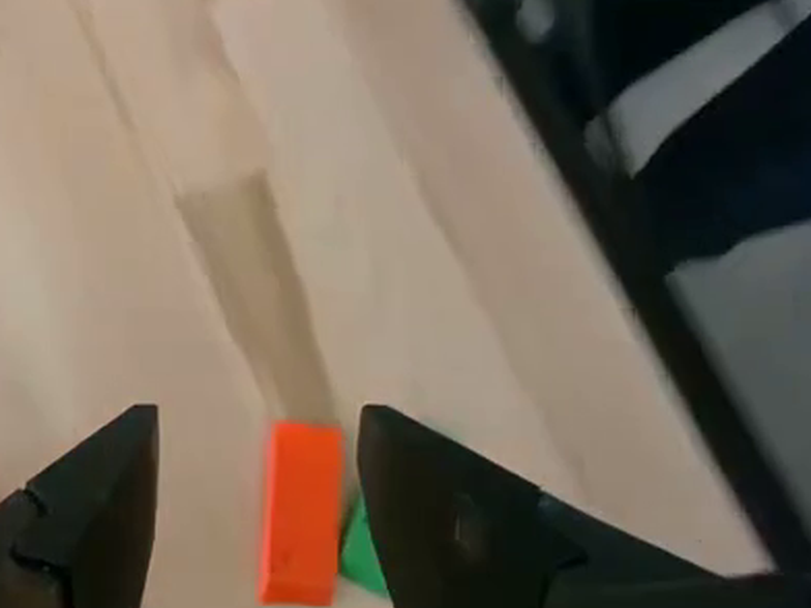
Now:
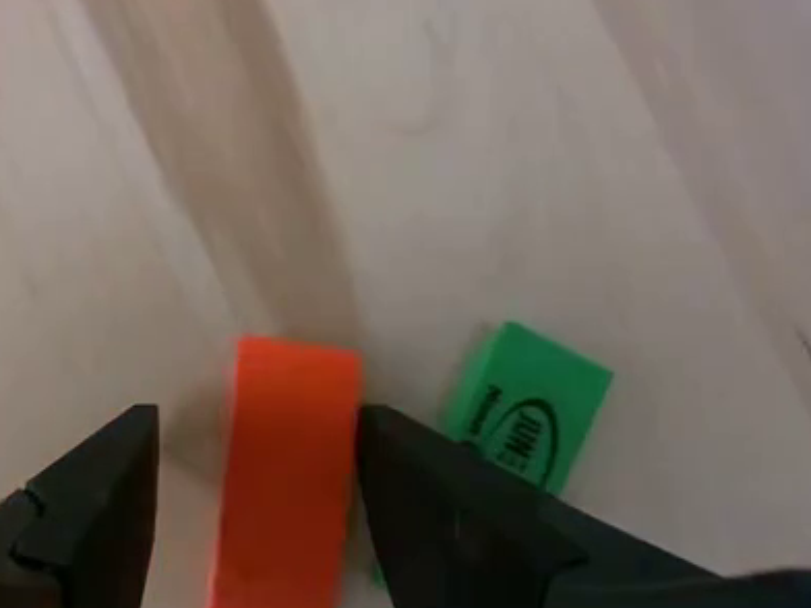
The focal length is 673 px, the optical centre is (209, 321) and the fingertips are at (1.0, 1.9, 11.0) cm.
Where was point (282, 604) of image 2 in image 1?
[306, 579]
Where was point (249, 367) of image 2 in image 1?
[281, 439]
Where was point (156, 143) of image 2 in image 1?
[225, 307]
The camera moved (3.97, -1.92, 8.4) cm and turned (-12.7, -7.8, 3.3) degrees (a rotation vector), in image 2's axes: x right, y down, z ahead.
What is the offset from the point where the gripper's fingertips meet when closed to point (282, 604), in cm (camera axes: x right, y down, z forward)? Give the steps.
Same point in image 1: (306, 579)
Lens distortion: small
Without the rotation = (306, 579) rotated by (12.7, 7.8, -3.3) degrees = (404, 415)
Parallax in y = 415 - 604 = -189 px
Pixels from centre = 415 - 321 = 94 px
Depth = (focal length * move down - pixels from centre * move ahead) / parallax = (673 * (-1.92) - 94 * 8.4) / (-189) = (-1292.16 - 789.6) / (-189) = -2081.76 / (-189) = 11.0 cm
Right of the camera = (x - centre x) * depth / focal length = (282 - 209) * 11.0 / 673 = 1.2 cm
Down from the camera = (y - centre y) * depth / focal length = (604 - 321) * 11.0 / 673 = 4.6 cm
Offset = (right, down, depth) - fingertips = (1.2, 4.6, 11.0) - (1.0, 1.9, 11.0) = (0.2, 2.7, 0.0) cm
Between the fingers? no
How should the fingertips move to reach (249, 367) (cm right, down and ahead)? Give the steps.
Same point in image 1: (281, 439)
Lens distortion: small
Without the rotation = (281, 439) rotated by (12.7, 7.8, -3.3) degrees = (377, 282)
Parallax in x = 377 - 249 = 128 px
Pixels from centre = 377 - 209 = 168 px
Depth = (focal length * move right - pixels from centre * move ahead) / parallax = (673 * 3.97 - 168 * 8.4) / 128 = (2671.81 - 1411.2) / 128 = 1260.61 / 128 = 9.8 cm
Right of the camera = (x - centre x) * depth / focal length = (249 - 209) * 9.8 / 673 = 0.6 cm
Down from the camera = (y - centre y) * depth / focal length = (367 - 321) * 9.8 / 673 = 0.7 cm
Offset = (right, down, depth) - fingertips = (0.6, 0.7, 9.8) - (1.0, 1.9, 11.0) = (-0.4, -1.2, -1.2) cm
Between the fingers? maybe
